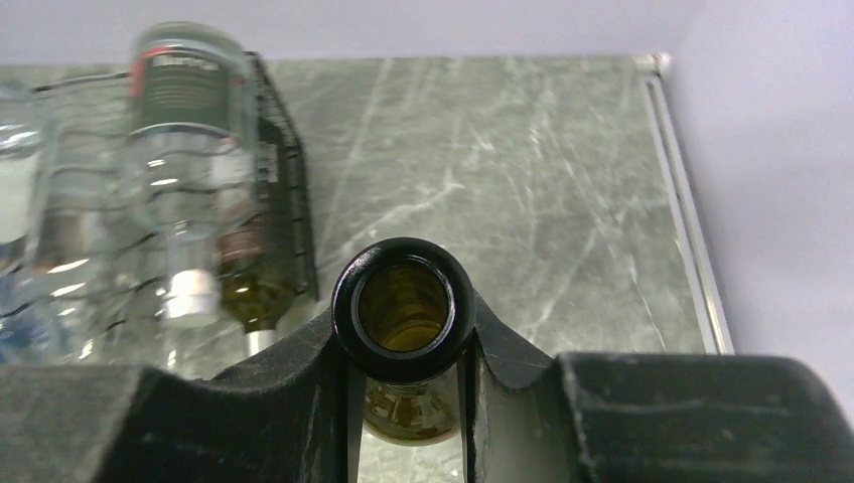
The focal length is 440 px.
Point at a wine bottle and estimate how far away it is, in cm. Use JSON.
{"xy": [407, 372], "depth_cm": 9.4}
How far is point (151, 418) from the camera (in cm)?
4.0
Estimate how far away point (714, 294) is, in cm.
46.7
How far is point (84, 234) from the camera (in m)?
0.33
